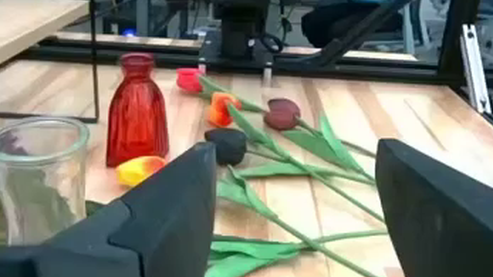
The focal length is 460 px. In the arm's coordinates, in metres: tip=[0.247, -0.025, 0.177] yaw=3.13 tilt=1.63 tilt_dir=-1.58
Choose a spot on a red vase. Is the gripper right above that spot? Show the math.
Red vase: pixel (137, 117)
Where the gripper would land: below the picture
Error right in the picture: about -0.119 m
Error up in the picture: about 0.316 m
Picture right, in the arm's axes = (cos(yaw), sin(yaw)) = (cos(3.13), sin(3.13)) = (-1.000, 0.012)
Picture up, in the arm's axes = (-sin(yaw), cos(yaw)) = (-0.012, -1.000)
Move = error right * picture right + error up * picture up = -0.119 * (-1.000, 0.012) + 0.316 * (-0.012, -1.000) = (0.115, -0.317) m
New position = tip + move = (0.247, -0.025) + (0.115, -0.317) = (0.362, -0.342) m
Length of the move = sqrt(0.115^2 + (-0.317)^2) = 0.337 m
Lined up (within 0.02 m)? 0.337 >= 0.02, so no
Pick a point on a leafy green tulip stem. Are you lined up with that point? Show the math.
Leafy green tulip stem: pixel (273, 218)
Where the gripper would land: below the picture
Error right in the picture: about 0.016 m
Error up in the picture: about 0.242 m
Picture right, in the arm's axes = (cos(yaw), sin(yaw)) = (cos(3.13), sin(3.13)) = (-1.000, 0.012)
Picture up, in the arm's axes = (-sin(yaw), cos(yaw)) = (-0.012, -1.000)
Move = error right * picture right + error up * picture up = 0.016 * (-1.000, 0.012) + 0.242 * (-0.012, -1.000) = (-0.019, -0.242) m
New position = tip + move = (0.247, -0.025) + (-0.019, -0.242) = (0.228, -0.267) m
Length of the move = sqrt((-0.019)^2 + (-0.242)^2) = 0.243 m
Lined up (within 0.02 m)? 0.243 >= 0.02, so no
